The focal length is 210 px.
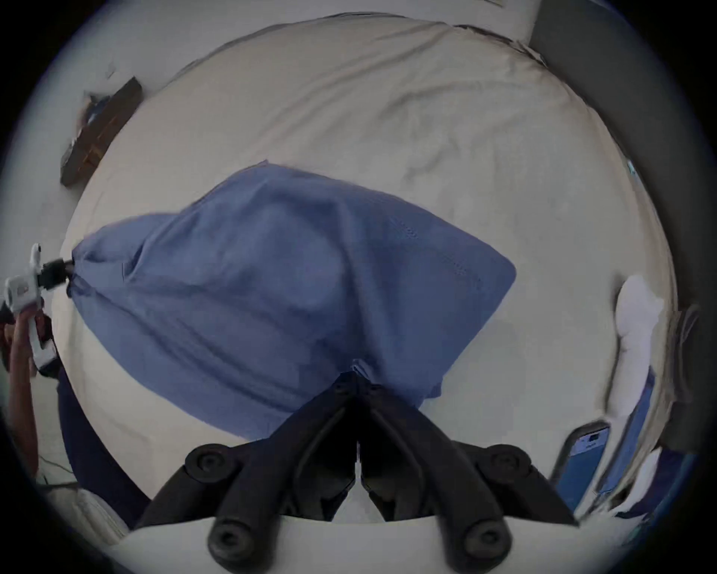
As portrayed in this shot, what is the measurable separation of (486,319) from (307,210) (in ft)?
0.44

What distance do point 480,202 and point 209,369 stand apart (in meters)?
0.23

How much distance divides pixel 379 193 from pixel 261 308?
108 mm

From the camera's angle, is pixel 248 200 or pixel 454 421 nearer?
pixel 454 421

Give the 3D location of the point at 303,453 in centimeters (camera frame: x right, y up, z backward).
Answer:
(-1.7, -5.1, -5.1)

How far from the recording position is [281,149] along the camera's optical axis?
0.15 m

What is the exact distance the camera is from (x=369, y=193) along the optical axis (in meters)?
0.13

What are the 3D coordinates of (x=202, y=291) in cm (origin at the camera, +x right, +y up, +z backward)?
(-11.7, -0.3, -13.3)

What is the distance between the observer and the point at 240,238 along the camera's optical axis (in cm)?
13.2

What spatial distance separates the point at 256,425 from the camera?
122 mm

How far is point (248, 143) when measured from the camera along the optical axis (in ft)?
0.51

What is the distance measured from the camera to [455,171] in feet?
0.44

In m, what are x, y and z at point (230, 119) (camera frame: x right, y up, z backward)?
(-0.154, 0.203, -0.171)

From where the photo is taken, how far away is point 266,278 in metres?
0.13

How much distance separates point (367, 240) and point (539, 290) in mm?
127

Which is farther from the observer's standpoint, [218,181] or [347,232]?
[218,181]

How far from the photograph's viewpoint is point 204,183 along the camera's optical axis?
5.87 inches

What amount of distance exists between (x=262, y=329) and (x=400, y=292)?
0.09 metres

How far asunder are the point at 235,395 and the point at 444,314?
0.500ft

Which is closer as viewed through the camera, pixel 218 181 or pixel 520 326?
pixel 520 326

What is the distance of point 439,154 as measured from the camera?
139 mm
